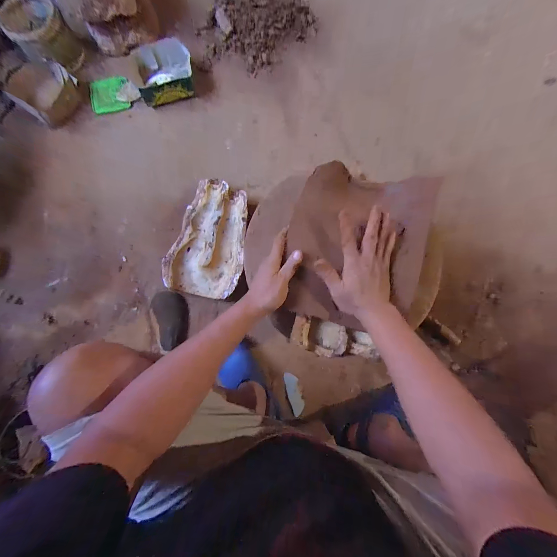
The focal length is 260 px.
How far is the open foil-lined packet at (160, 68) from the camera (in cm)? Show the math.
Opposite edges: (159, 39), (169, 103)
Actual span ≈ 23.0 cm
Span in pixels = √((169 - 159)² + (103 - 39)²) = 65 px
Distance = focal length × actual span / span in pixels = 260 × 23.0 / 65 = 92.0 cm
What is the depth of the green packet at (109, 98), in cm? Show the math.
Opposite edges: (93, 111), (131, 103)
Actual span ≈ 14.5 cm
Span in pixels = √((131 - 93)² + (111 - 103)²) = 39 px
Distance = focal length × actual span / span in pixels = 260 × 14.5 / 39 = 96.7 cm
